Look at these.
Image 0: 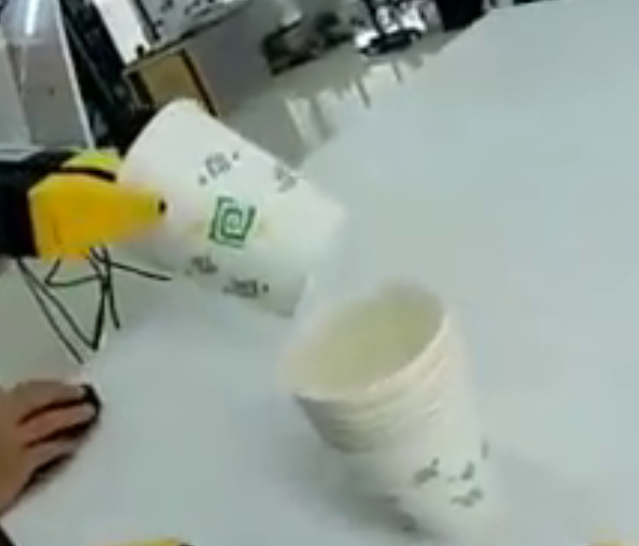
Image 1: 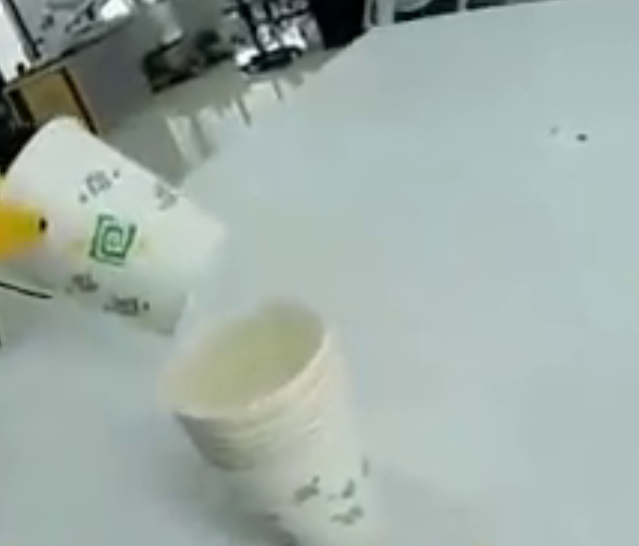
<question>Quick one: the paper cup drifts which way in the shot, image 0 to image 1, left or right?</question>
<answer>left</answer>
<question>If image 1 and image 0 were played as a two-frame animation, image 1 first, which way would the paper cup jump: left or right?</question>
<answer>right</answer>
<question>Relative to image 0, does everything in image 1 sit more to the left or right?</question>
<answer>left</answer>
